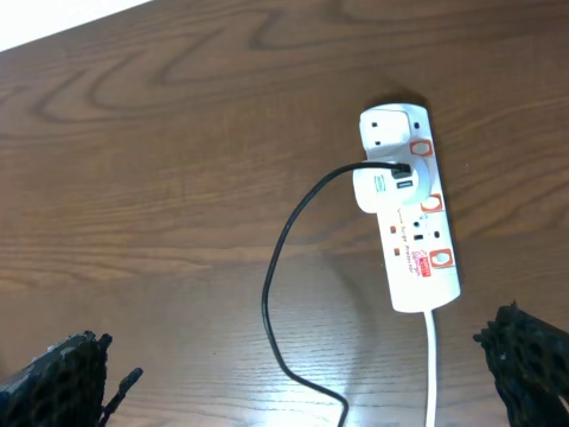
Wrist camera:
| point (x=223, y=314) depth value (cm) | 45.5 |
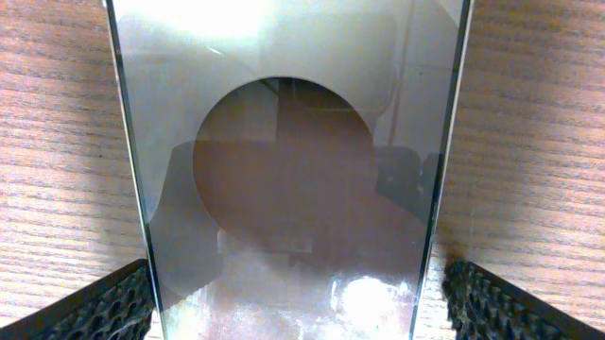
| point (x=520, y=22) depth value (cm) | 7.2 |
